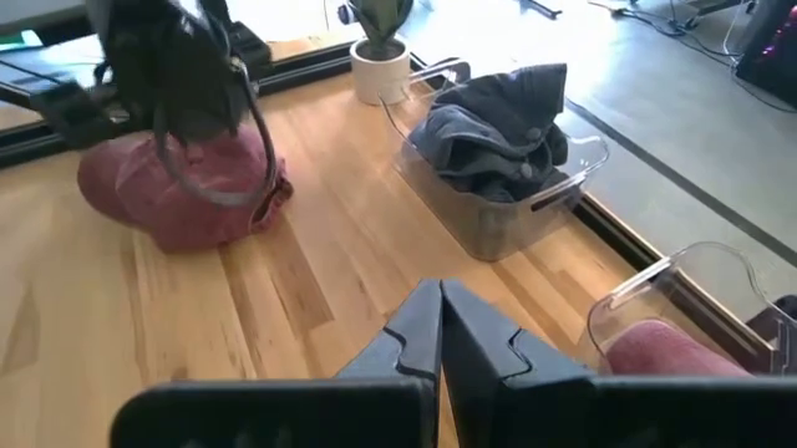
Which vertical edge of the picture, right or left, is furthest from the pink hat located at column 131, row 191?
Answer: right
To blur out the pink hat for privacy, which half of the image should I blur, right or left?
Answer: left
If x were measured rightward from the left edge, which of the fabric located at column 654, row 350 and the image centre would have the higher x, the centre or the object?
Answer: the object
